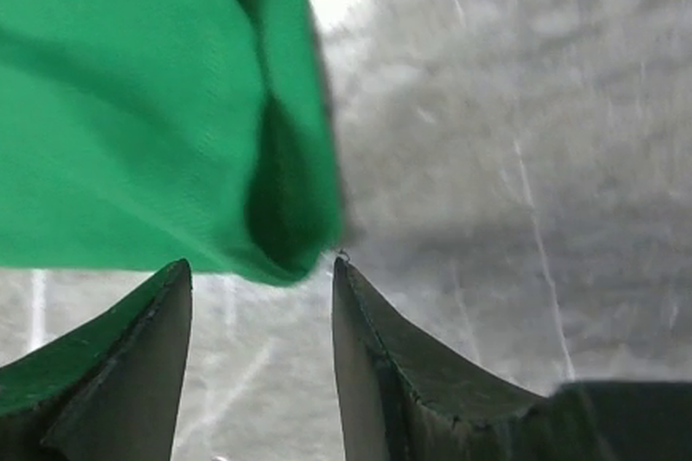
Operator: Compute the lateral displacement of the green cloth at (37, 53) from the center of the fingertips. Roughly is fine.
Robot: Left by 3 in
Operator: How far forward until the jaws are level with the green cloth? Roughly is fine.
Robot: 3 in
